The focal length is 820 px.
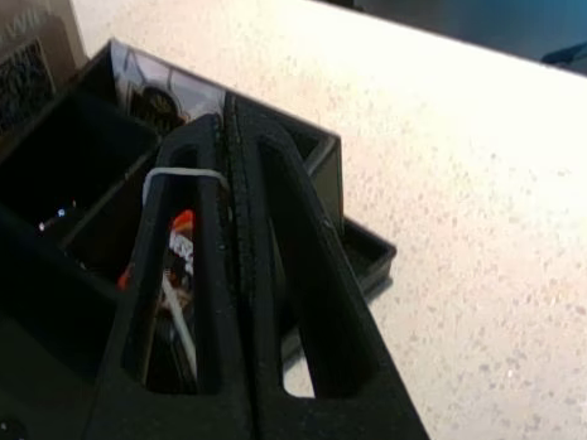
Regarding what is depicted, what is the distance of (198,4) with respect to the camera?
2.142ft

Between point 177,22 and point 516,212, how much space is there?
0.310 meters

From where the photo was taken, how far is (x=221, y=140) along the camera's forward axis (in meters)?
0.116

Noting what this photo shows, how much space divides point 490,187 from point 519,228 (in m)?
0.035

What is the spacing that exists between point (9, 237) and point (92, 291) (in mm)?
73

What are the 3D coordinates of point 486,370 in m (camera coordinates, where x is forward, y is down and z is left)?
(0.408, 0.070, -0.088)

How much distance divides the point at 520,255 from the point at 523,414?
93 mm

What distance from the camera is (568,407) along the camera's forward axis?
39.2 centimetres

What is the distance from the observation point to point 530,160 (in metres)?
0.501

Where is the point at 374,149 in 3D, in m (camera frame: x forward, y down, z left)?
(0.518, -0.045, -0.047)

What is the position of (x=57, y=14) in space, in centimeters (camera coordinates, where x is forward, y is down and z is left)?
(45.7, -12.1, 13.9)

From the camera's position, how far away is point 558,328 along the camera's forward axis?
421 millimetres

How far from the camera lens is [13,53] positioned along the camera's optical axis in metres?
0.445

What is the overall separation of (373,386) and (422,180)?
0.419 metres

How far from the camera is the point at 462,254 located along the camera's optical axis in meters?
0.455

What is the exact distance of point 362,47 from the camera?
0.590m

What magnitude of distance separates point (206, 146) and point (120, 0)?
602 millimetres

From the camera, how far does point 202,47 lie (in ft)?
1.997
